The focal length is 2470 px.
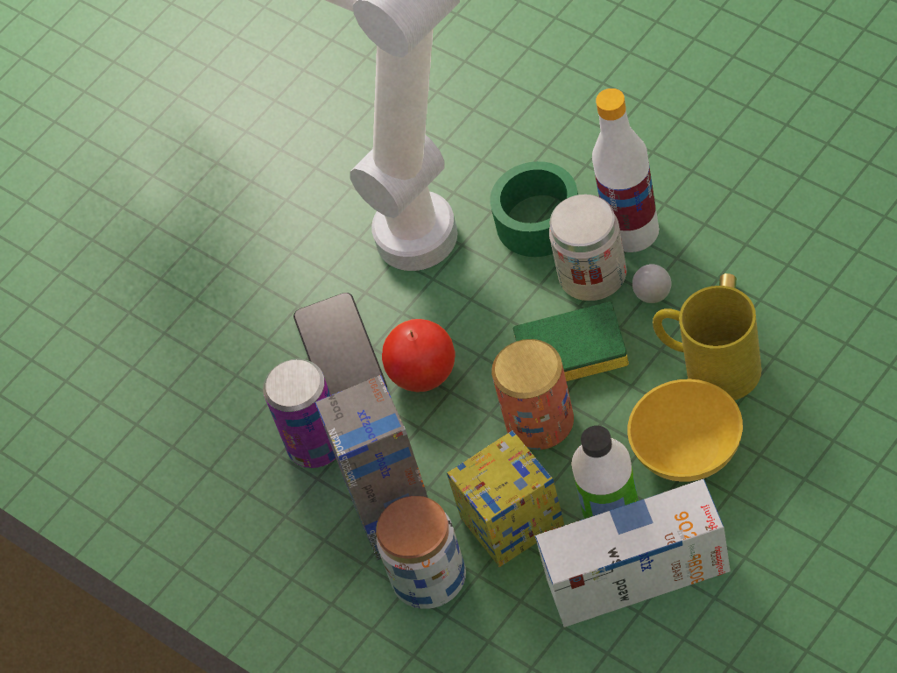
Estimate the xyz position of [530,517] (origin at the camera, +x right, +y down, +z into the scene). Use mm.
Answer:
(84, 185, 2529)

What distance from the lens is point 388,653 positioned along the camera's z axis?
2526mm

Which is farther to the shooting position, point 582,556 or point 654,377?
point 654,377

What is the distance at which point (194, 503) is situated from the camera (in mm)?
2669

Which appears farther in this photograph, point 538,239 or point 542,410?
point 538,239

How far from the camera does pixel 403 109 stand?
8.352 feet

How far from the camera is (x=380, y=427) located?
95.84 inches

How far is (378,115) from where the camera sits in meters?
2.580

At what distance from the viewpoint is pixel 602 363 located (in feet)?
8.740

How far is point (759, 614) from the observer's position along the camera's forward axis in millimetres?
2482

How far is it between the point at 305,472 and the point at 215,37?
0.660 m

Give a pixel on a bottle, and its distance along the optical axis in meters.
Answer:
(625, 173), 2.650 meters

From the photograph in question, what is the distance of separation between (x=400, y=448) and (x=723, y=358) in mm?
363

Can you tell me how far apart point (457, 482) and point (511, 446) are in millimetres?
67

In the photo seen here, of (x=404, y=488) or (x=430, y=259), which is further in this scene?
(x=430, y=259)

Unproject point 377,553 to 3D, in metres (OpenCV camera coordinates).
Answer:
(-0.074, 0.227, 2.580)

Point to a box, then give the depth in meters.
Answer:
(634, 553), 2.441 meters

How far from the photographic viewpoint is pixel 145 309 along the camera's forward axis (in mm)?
2830

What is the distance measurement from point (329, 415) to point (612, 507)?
30.6 cm
